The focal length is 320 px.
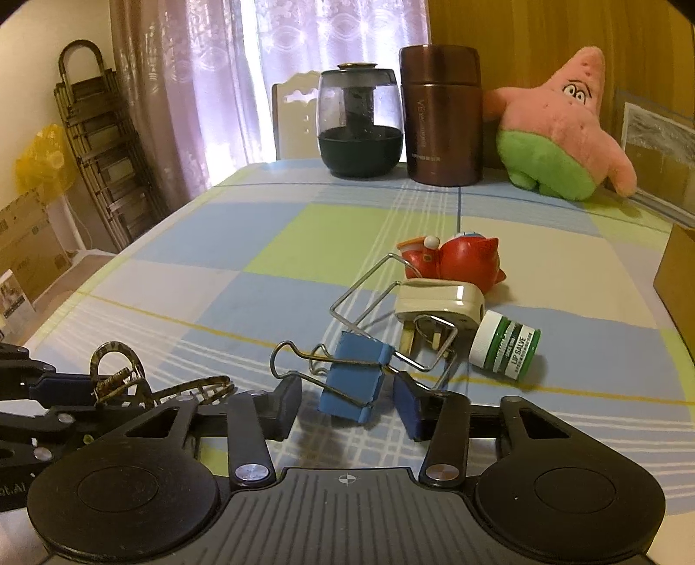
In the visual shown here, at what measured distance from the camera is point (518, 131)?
32.7 cm

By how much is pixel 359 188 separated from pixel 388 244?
154mm

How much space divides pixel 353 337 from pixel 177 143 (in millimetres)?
1861

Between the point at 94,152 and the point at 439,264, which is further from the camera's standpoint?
the point at 94,152

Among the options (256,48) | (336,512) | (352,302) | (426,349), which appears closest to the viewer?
(336,512)

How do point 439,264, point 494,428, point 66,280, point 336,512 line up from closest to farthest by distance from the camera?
point 336,512 → point 494,428 → point 439,264 → point 66,280

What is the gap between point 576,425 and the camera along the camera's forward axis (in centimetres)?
12.7

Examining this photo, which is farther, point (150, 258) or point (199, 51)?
point (199, 51)

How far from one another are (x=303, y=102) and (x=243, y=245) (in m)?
0.988

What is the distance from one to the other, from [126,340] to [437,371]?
225mm

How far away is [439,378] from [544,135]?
1.084 feet

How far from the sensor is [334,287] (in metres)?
0.243

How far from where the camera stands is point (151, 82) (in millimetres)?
1284

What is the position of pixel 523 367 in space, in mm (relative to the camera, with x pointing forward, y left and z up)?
(142, -89, -33)

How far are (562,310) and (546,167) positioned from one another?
231 millimetres

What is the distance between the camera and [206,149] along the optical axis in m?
1.470

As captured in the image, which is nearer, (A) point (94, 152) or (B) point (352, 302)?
(B) point (352, 302)

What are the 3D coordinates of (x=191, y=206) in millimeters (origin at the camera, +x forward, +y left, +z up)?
(428, 226, 138)

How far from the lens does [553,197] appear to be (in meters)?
0.350

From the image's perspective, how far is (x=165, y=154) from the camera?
5.138 ft

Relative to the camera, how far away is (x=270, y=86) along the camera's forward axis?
119.3 cm

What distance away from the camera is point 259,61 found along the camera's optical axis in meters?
1.130

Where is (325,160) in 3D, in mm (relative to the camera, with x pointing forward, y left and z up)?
(446, 30, 204)
